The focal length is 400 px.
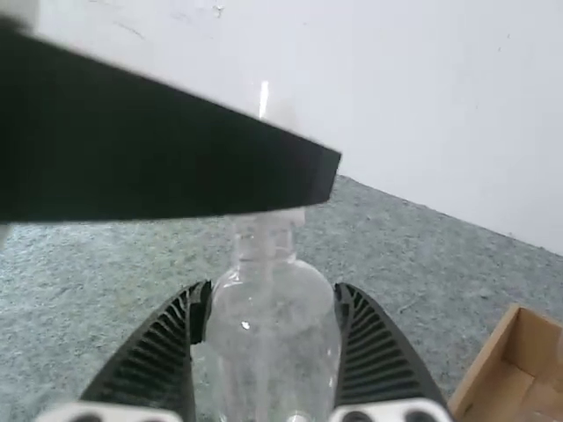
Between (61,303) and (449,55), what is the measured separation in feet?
1.330

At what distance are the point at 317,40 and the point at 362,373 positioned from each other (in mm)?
437

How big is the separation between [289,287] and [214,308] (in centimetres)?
2.4

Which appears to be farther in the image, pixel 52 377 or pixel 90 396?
pixel 52 377

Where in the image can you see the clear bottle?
(274, 352)

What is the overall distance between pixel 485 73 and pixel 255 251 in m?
0.343

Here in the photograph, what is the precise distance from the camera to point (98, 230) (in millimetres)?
385

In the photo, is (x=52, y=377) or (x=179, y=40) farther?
(x=179, y=40)

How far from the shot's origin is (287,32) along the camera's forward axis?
0.477 m

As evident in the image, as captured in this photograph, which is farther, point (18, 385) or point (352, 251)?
point (352, 251)

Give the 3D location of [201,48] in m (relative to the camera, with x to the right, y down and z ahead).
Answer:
(-0.126, -0.231, 0.565)

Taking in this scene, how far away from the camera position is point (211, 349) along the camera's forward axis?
0.122m

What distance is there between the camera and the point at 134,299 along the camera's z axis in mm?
317

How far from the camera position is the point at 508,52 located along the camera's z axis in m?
0.352

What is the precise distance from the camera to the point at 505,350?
0.910ft

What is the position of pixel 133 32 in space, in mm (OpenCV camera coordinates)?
(-252, -288, 641)

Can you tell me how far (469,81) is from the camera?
1.247 feet

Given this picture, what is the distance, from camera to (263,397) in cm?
12.6
